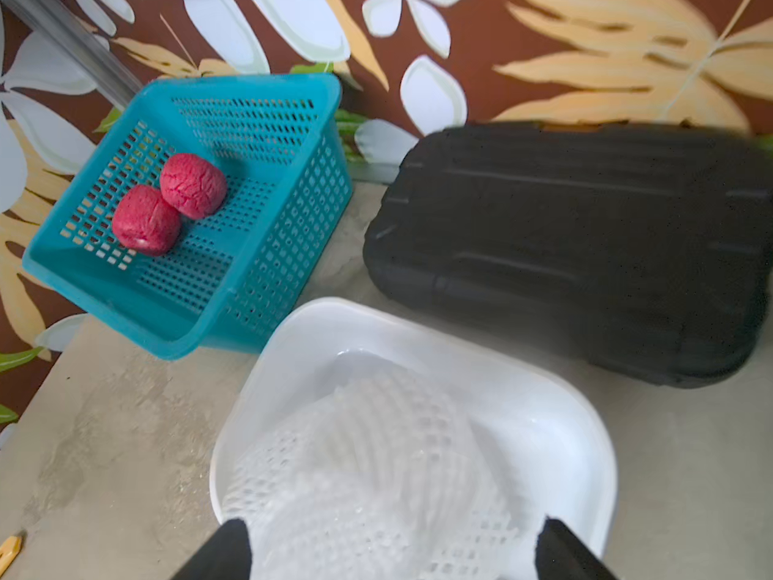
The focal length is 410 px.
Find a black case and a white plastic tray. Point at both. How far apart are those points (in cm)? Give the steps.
Black case: at (590, 241), depth ~ 24.6 cm
White plastic tray: at (537, 425), depth ~ 27.0 cm
Difference across the image ~ 11.1 cm
Depth difference = 27.0 - 24.6 = 2.4 cm
Distance = sqrt(difference across the image**2 + depth difference**2) = sqrt(11.1**2 + 2.4**2) = 11.4 cm
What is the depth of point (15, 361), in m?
0.56
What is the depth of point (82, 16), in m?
0.50
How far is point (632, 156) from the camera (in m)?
0.26
